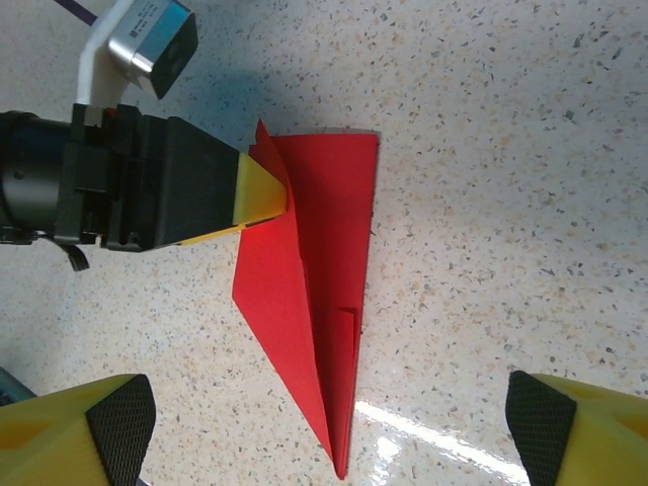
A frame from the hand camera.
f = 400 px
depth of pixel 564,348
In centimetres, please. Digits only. 16.8
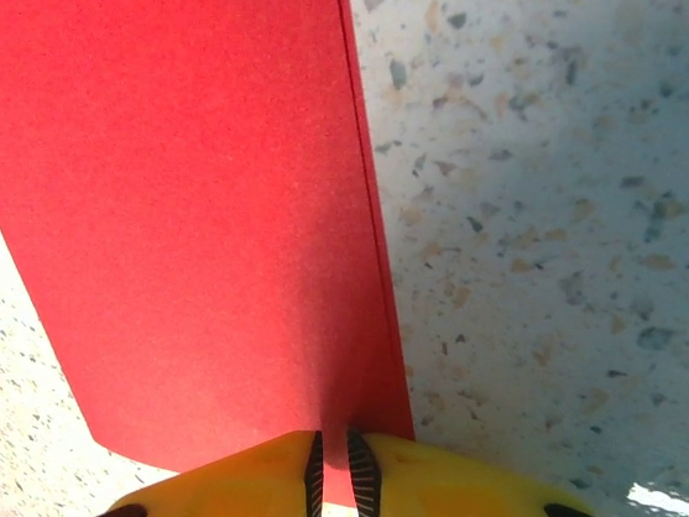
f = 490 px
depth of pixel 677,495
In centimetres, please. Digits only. 6.5
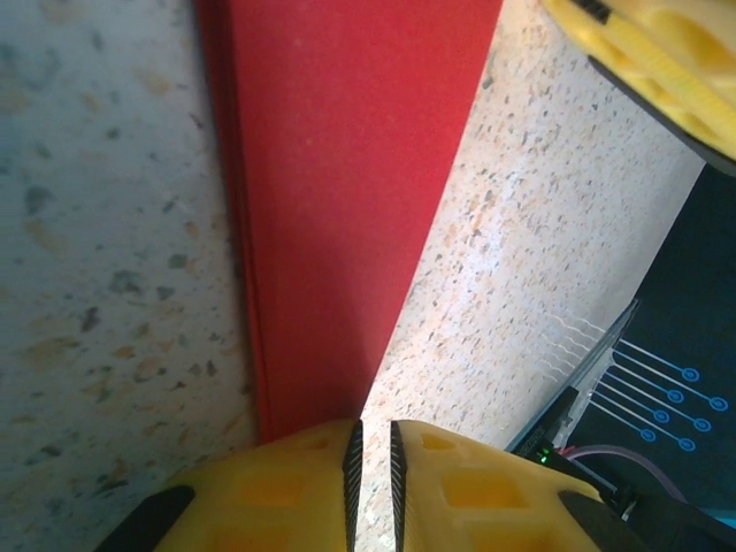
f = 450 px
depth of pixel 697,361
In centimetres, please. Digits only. 53.6
